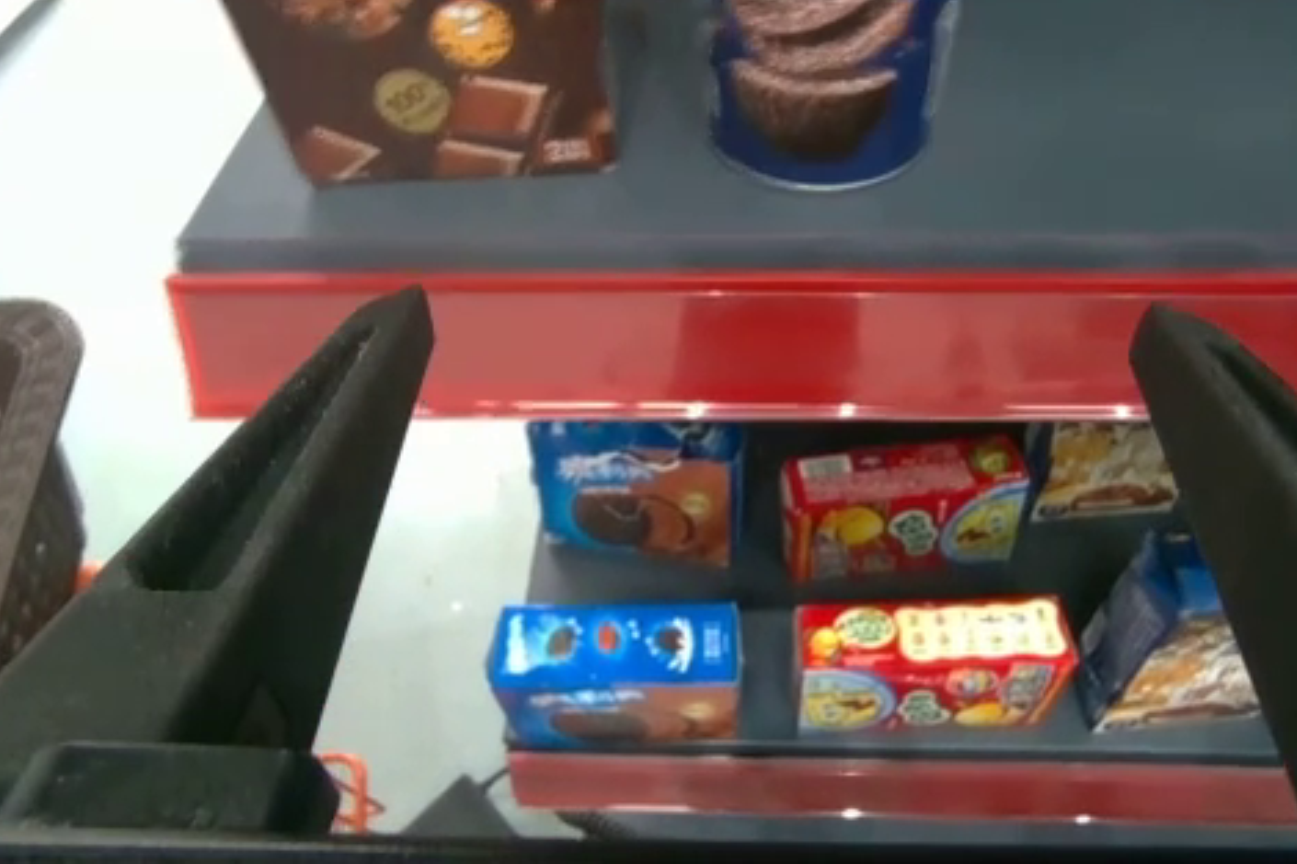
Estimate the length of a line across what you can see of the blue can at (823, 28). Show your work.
Real size ≈ 5.1 cm
Edges: (718, 28), (942, 28)
Size in pixels = 942 - 718 = 224 px
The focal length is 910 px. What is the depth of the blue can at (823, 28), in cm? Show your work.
Distance = focal length * real size / size in pixels = 910 * 5.1 / 224 = 20.7 cm
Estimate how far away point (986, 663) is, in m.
0.458
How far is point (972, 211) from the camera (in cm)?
22.6
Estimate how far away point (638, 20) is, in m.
0.285
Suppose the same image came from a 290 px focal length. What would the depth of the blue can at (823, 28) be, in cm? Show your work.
Distance = focal length * real size / size in pixels = 290 * 5.1 / 224 = 6.6 cm
